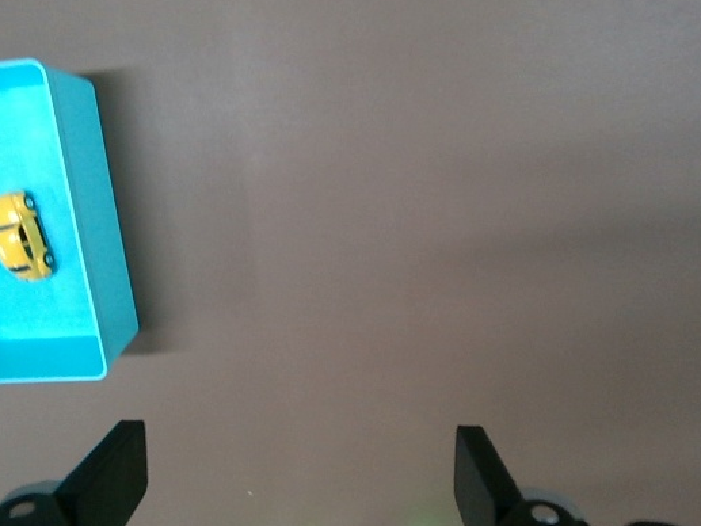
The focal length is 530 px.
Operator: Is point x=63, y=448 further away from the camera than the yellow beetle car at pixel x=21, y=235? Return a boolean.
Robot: true
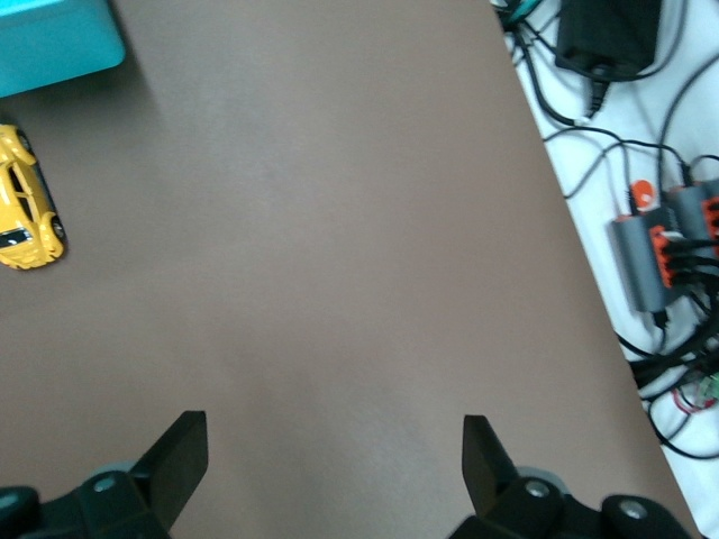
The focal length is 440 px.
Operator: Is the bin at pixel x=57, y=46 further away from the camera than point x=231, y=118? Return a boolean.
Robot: false
